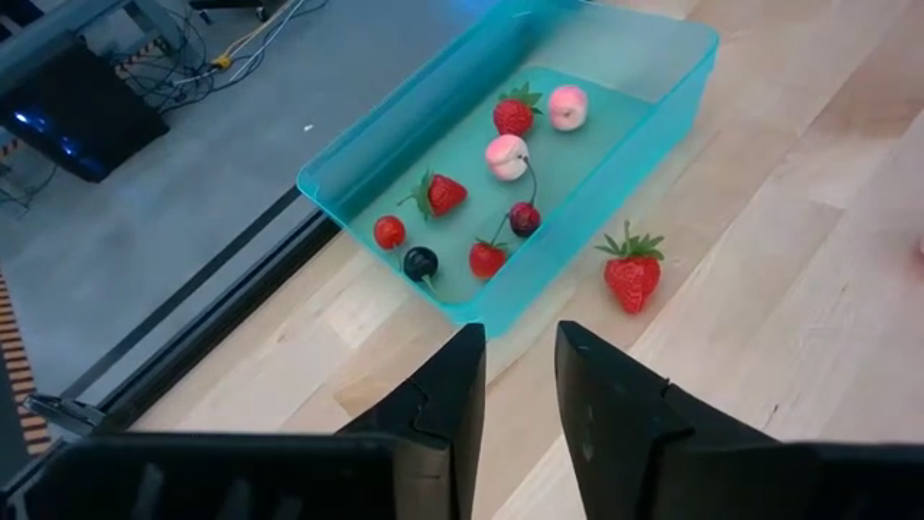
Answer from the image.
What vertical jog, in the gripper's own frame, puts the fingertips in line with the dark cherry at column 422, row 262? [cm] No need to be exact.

6 centimetres down

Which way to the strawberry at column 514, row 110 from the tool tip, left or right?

Right

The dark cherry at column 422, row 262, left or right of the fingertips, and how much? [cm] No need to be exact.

4 centimetres to the left

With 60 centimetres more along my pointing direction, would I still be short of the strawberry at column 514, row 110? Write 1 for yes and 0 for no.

0

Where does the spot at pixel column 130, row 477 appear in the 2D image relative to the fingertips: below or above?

Below

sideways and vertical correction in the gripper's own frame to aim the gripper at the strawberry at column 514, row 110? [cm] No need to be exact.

3 centimetres to the right, 4 centimetres up

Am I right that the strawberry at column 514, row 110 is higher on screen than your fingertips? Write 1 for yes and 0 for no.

1

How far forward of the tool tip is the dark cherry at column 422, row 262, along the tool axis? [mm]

213 millimetres

